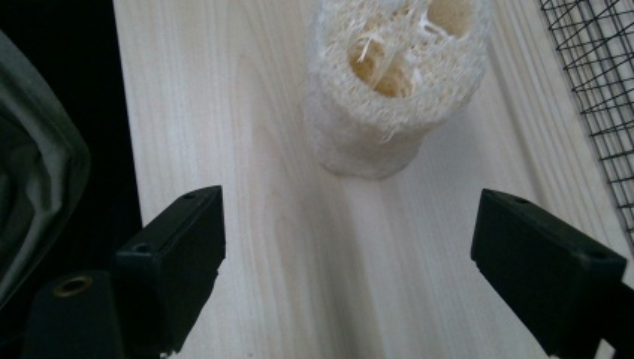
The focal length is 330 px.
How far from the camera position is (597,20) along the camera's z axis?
0.623ft

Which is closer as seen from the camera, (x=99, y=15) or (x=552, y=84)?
(x=552, y=84)

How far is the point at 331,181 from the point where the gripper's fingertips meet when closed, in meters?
0.062

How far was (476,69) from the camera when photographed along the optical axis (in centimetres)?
10.0

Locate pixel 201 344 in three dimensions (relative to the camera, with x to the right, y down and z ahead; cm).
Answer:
(-5.7, 8.2, 16.0)

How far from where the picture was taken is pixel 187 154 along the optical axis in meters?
0.176

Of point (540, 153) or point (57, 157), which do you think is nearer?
point (540, 153)

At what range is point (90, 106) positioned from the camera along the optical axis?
0.285 meters

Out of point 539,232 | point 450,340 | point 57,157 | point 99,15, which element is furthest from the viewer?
point 99,15

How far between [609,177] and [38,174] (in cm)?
38.4

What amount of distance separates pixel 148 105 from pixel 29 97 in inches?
6.52

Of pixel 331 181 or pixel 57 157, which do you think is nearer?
pixel 331 181

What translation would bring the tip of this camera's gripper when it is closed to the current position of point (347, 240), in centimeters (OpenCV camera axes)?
(0.7, 2.5, 5.6)

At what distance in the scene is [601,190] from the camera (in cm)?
17.3

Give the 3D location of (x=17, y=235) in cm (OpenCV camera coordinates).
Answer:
(-22.4, 4.2, 24.2)

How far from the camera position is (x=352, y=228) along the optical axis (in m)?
0.170

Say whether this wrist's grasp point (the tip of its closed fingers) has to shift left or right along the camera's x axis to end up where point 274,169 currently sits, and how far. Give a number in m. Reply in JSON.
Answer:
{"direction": "left", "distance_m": 0.031}

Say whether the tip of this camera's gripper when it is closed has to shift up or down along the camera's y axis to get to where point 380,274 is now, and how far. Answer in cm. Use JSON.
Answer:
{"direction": "down", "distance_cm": 4.2}

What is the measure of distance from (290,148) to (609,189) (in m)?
0.172

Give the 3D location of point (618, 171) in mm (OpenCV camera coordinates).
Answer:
(163, -4, 174)

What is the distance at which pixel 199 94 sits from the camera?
18.2 centimetres

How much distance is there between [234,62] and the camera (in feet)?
0.608

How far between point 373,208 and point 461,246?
0.049 metres

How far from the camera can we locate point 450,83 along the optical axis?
0.325 feet

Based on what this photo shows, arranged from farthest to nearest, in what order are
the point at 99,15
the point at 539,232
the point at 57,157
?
the point at 99,15
the point at 57,157
the point at 539,232

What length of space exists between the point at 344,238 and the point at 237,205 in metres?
0.059

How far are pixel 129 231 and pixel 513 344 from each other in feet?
0.928
